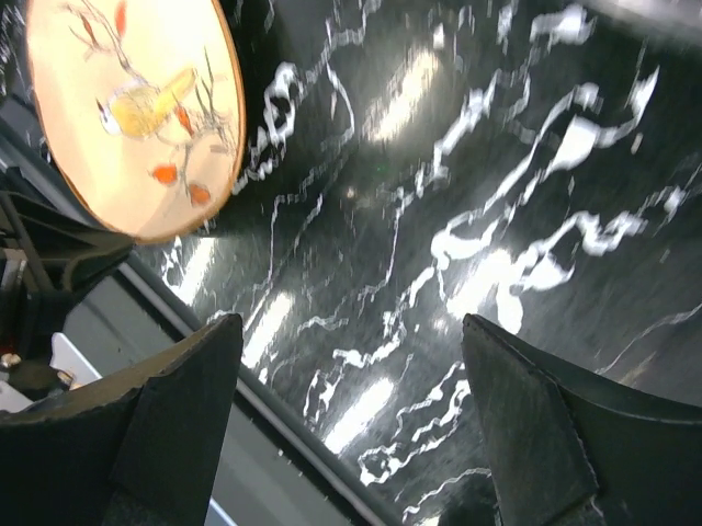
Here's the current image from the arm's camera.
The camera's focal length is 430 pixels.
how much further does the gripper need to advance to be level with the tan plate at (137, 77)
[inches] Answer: About 7.8 inches, forward only.
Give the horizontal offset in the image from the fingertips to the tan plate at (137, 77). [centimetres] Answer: 14.2 centimetres to the left, more or less.
